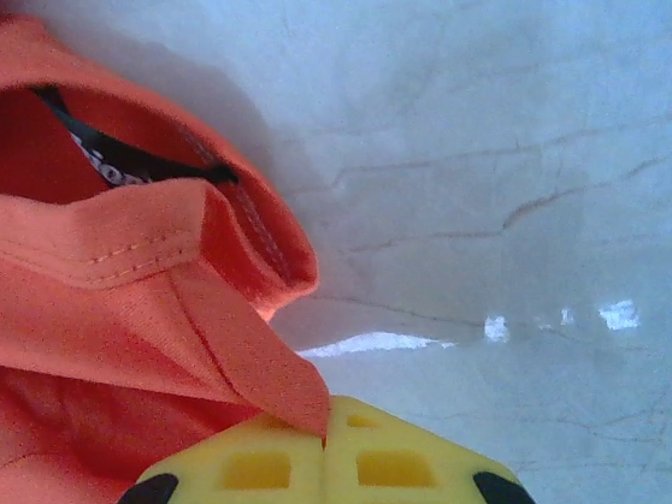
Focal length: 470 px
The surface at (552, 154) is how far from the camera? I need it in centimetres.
Approximately 8.7 centimetres

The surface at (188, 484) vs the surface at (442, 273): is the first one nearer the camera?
Yes

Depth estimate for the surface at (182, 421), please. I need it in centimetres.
Approximately 10.1 centimetres

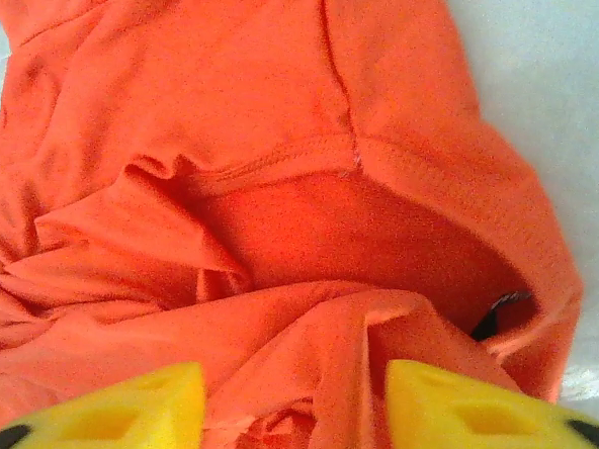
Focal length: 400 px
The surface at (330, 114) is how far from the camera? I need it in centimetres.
Approximately 13.7 centimetres

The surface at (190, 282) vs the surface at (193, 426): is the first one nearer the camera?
No

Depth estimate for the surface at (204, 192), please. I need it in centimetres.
Approximately 16.6 centimetres

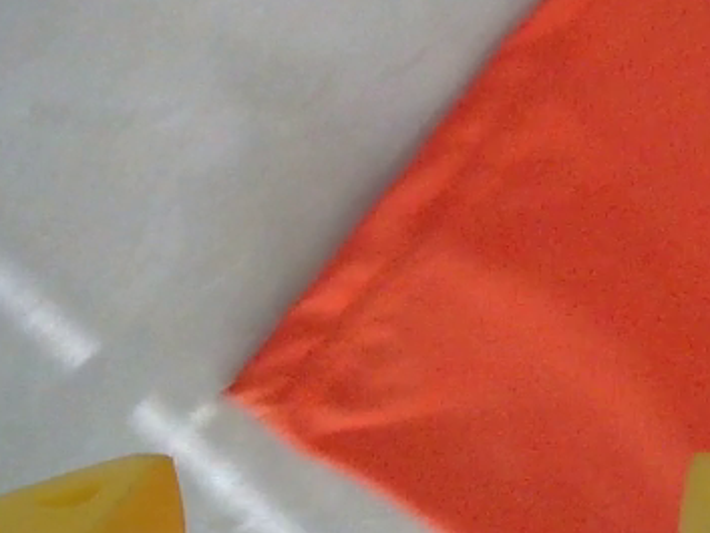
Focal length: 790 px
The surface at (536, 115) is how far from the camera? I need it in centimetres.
Approximately 20.5 centimetres

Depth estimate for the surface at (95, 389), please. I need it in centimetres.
Approximately 21.1 centimetres

